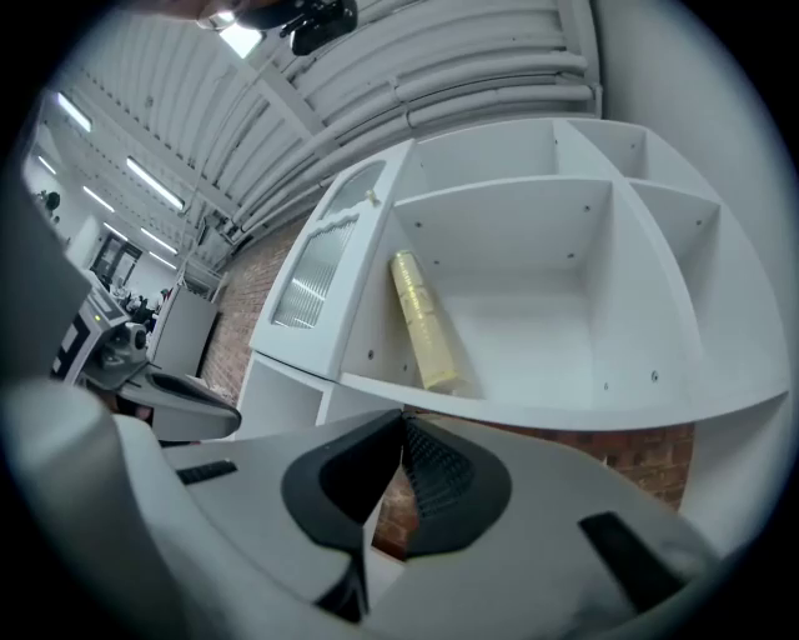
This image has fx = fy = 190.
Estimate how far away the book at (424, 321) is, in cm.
25.1
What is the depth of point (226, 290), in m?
1.964
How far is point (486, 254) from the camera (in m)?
0.392
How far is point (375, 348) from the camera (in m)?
0.287
